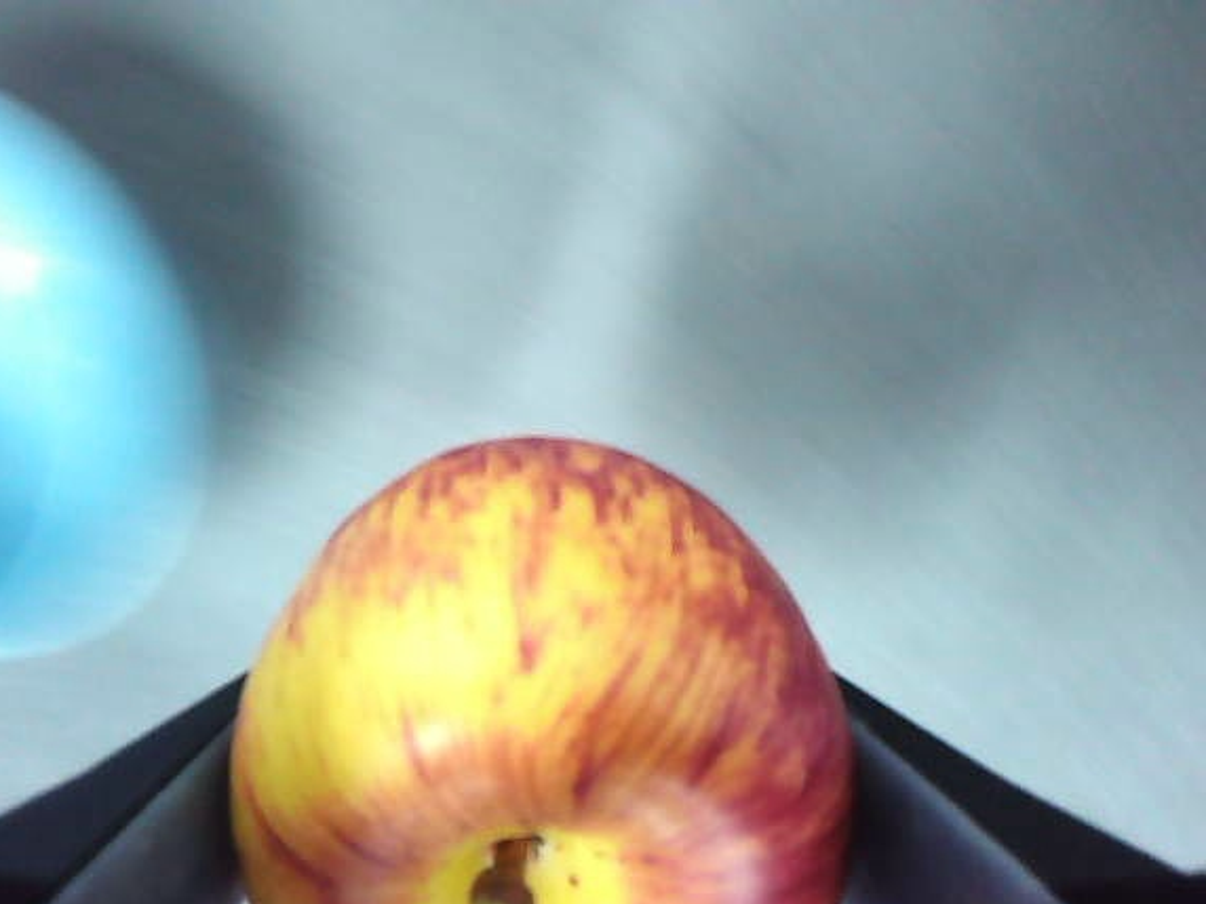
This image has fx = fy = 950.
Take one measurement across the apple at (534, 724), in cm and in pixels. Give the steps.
Actual size ≈ 6.3 cm
Edge pixels: (237, 724), (846, 724)
Apparent size = 846 − 237 = 609 px
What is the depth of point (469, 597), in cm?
8.7
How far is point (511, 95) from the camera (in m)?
0.207
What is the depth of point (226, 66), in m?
0.214
